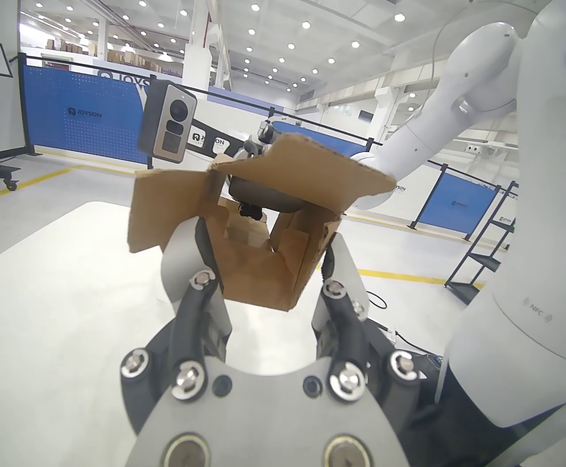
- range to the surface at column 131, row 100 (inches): 93
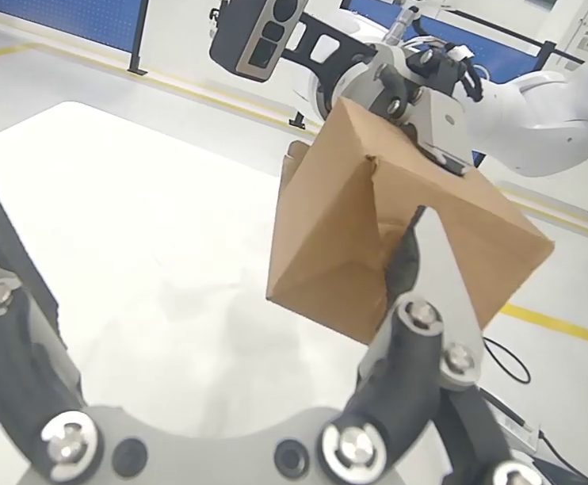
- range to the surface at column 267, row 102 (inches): 120
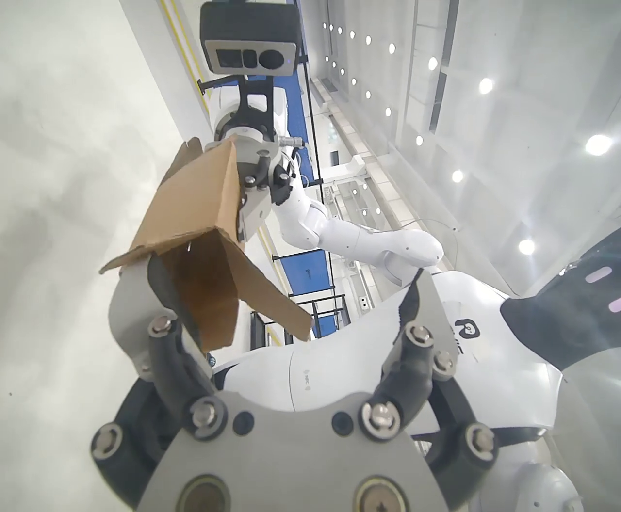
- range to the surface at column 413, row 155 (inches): 198
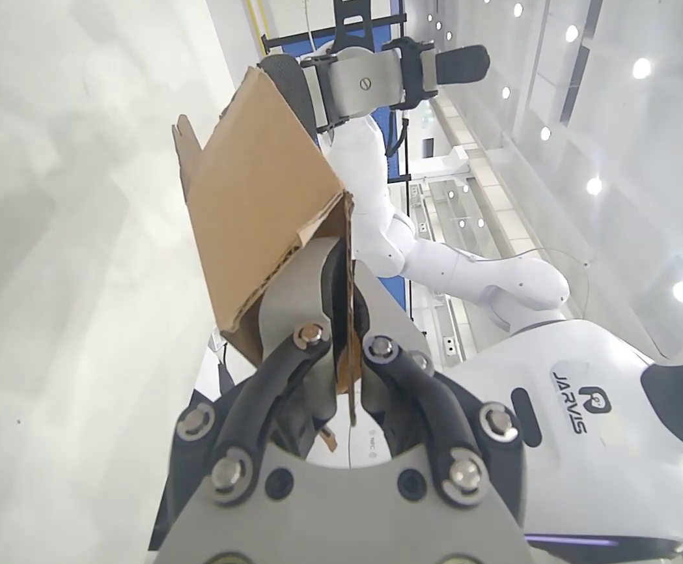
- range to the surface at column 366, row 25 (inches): 10
